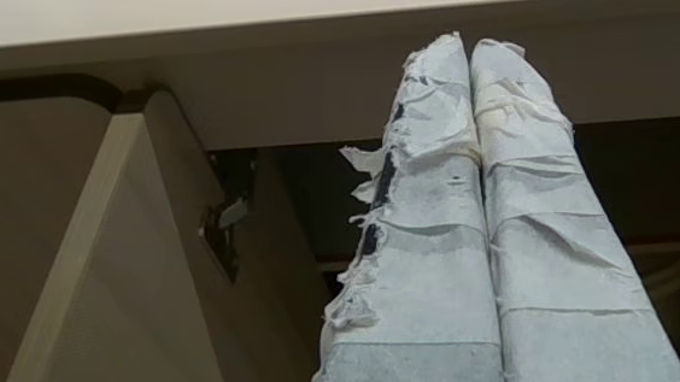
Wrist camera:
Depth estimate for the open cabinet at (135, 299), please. Approx. 37 centimetres
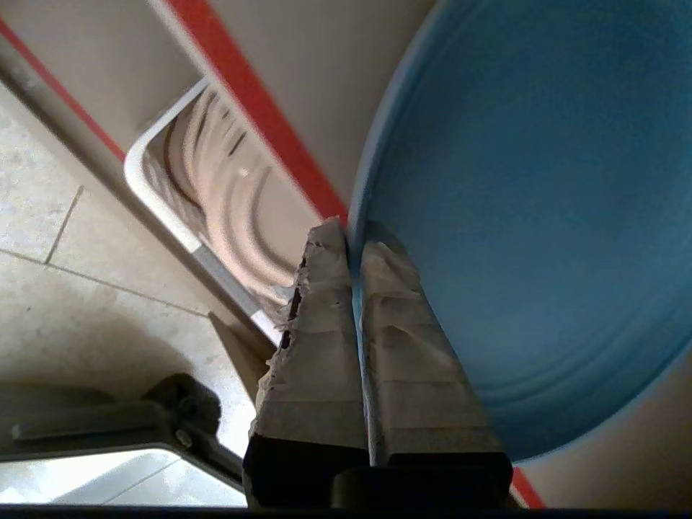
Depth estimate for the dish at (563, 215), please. Approx. 21 centimetres
